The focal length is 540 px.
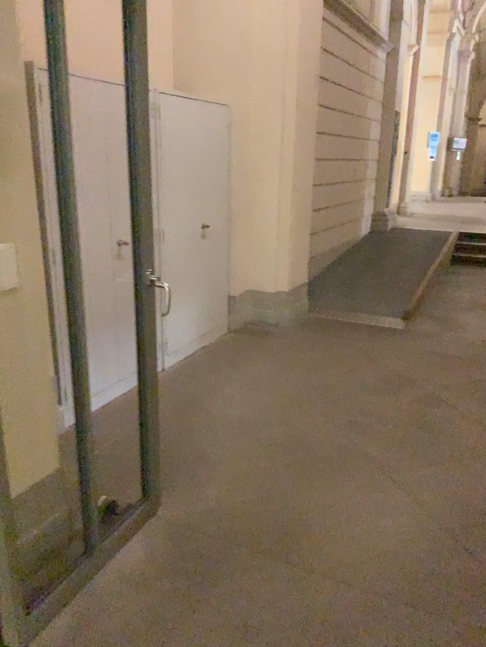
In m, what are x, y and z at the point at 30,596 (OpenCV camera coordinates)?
(-0.74, 0.95, 1.87)

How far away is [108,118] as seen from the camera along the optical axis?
1.80m

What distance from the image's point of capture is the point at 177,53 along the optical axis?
432 cm

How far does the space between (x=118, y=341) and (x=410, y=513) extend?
4.83 ft

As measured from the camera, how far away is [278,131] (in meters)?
4.50

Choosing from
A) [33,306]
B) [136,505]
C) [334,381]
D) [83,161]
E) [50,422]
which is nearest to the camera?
[83,161]

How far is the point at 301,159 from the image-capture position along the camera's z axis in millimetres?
4637

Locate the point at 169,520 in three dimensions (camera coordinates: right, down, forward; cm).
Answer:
(-32, 84, 230)

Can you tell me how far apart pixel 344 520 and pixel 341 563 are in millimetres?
265

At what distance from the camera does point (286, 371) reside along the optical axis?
12.9 ft

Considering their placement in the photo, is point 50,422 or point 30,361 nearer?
point 30,361

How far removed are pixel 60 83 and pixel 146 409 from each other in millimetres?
1260

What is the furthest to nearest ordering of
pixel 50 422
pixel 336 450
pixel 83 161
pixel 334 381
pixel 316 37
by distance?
pixel 316 37 > pixel 334 381 > pixel 336 450 > pixel 50 422 > pixel 83 161

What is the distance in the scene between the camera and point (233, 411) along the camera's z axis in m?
3.30

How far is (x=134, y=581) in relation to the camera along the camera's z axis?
1.96 metres

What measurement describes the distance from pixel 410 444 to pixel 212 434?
108 cm

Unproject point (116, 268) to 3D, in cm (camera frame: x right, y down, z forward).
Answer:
(-46, -19, 193)

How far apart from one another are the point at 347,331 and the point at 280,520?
2.78 meters

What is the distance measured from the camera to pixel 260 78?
443 centimetres

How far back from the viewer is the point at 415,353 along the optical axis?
14.3 ft

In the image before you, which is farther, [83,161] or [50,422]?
[50,422]

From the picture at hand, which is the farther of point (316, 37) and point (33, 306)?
point (316, 37)

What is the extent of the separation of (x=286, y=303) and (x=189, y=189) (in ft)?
4.97
